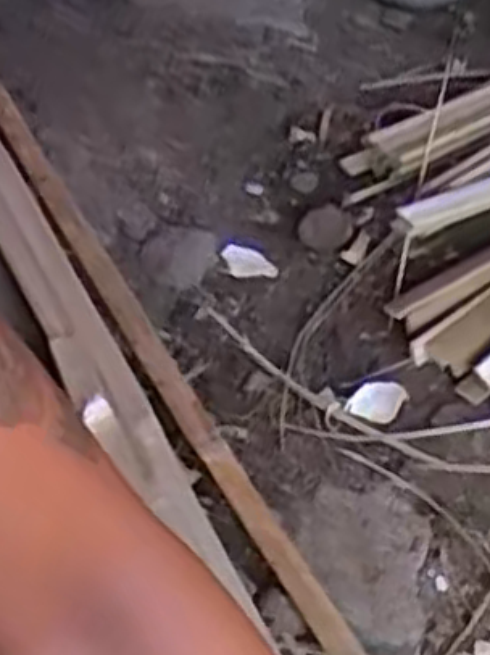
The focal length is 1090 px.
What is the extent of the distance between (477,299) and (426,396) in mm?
109

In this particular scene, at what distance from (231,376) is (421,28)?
0.539 metres

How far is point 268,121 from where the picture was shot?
114.4cm

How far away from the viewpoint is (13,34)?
4.169 feet

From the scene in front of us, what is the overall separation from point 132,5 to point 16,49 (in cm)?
13.3

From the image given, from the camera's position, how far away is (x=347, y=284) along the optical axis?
0.982m

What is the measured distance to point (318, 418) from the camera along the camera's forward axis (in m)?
0.878

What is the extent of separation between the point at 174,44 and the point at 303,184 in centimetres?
22.3

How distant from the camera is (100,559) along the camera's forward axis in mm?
334

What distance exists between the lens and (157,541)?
358 millimetres

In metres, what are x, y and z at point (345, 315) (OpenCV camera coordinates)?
(0.087, -0.010, 0.956)

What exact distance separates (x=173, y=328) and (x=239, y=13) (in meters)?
0.438

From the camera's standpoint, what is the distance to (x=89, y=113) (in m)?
1.143

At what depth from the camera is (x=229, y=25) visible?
122.5 centimetres

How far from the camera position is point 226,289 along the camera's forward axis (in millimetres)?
992

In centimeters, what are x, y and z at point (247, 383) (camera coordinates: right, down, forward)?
(0.2, 4.6, 91.4)

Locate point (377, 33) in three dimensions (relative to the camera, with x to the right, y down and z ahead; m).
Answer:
(0.145, -0.309, 1.228)
